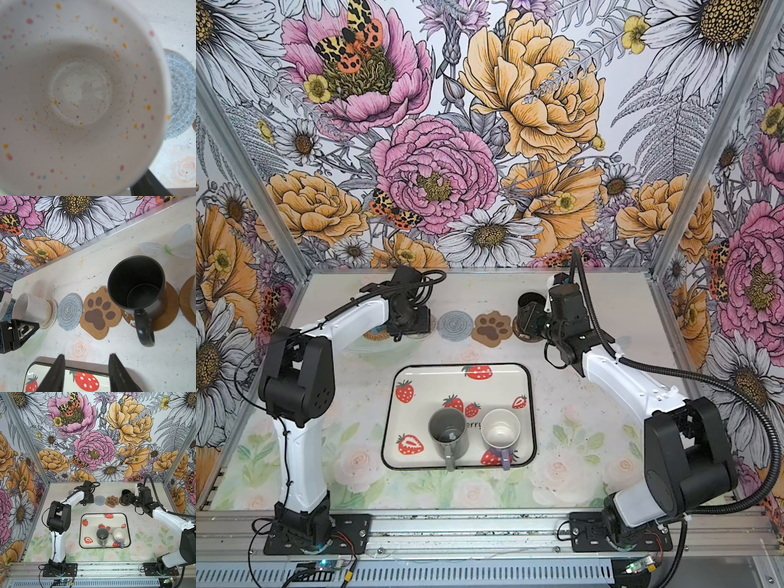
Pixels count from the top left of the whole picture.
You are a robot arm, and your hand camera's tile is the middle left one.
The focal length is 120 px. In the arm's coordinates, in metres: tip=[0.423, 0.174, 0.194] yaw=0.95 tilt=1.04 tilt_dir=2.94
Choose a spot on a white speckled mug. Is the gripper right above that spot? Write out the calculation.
White speckled mug: pixel (31, 307)
Where the gripper would land: (138, 355)
Gap right in the picture ≈ -0.253 m
Gap up in the picture ≈ 0.117 m
Picture right, in the arm's axes = (cos(yaw), sin(yaw)) = (cos(0.95), sin(0.95)) = (0.582, 0.813)
Picture up, in the arm's axes = (-sin(yaw), cos(yaw)) = (-0.813, 0.582)
Move = gap right × picture right + gap up × picture up = -0.253 × (0.582, 0.813) + 0.117 × (-0.813, 0.582) = (-0.242, -0.138) m
New position = tip + move = (0.423, 0.174) + (-0.242, -0.138) = (0.181, 0.036) m
Distance to move = √((-0.242)² + (-0.138)²) = 0.279 m
Lined up (within 0.02 m)? 0.279 ≥ 0.02, so no
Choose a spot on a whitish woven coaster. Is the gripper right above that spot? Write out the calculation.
Whitish woven coaster: pixel (52, 315)
Where the gripper would land: (138, 355)
Gap right in the picture ≈ -0.258 m
Gap up in the picture ≈ 0.113 m
Picture right, in the arm's axes = (cos(yaw), sin(yaw)) = (cos(0.95), sin(0.95)) = (0.582, 0.813)
Picture up, in the arm's axes = (-sin(yaw), cos(yaw)) = (-0.813, 0.582)
Move = gap right × picture right + gap up × picture up = -0.258 × (0.582, 0.813) + 0.113 × (-0.813, 0.582) = (-0.242, -0.144) m
New position = tip + move = (0.423, 0.174) + (-0.242, -0.144) = (0.181, 0.030) m
Distance to move = √((-0.242)² + (-0.144)²) = 0.282 m
Lined up (within 0.02 m)? 0.282 ≥ 0.02, so no
